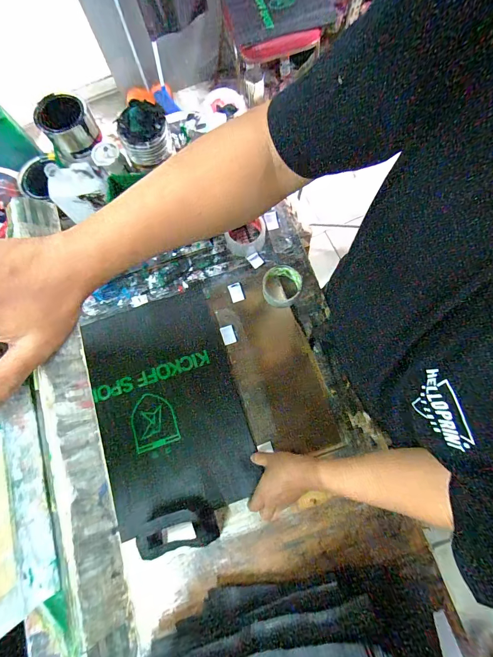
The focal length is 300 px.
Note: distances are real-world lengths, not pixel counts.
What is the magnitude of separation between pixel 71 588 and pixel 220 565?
0.439m

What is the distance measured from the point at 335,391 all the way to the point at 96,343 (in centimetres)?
51.0

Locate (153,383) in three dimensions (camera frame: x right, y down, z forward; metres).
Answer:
(-0.195, 0.115, 0.637)

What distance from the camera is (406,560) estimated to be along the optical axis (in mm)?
556

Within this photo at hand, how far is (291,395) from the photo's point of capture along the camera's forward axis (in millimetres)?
647

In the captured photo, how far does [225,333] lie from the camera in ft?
2.190

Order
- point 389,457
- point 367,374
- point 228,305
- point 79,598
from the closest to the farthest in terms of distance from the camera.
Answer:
point 79,598
point 389,457
point 367,374
point 228,305

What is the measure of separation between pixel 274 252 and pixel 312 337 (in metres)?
0.218

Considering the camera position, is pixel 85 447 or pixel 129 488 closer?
pixel 85 447

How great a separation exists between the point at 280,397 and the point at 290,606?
1.145 feet

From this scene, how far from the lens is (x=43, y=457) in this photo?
25.2 centimetres

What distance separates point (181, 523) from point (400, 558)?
40.7 cm

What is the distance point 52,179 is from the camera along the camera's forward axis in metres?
0.500

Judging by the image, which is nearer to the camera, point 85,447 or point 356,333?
point 85,447

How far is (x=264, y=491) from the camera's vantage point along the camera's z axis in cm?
51.4

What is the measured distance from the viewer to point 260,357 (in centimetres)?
66.5

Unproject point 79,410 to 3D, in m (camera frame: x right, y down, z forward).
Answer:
(-0.142, 0.070, 0.257)

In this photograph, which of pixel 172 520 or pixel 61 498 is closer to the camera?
pixel 61 498

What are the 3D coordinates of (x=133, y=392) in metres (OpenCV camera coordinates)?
(-0.236, 0.133, 0.630)

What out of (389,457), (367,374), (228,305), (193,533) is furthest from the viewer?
(228,305)

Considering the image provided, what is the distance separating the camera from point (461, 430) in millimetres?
251

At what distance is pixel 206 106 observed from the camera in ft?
2.576

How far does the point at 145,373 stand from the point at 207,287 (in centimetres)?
23.4
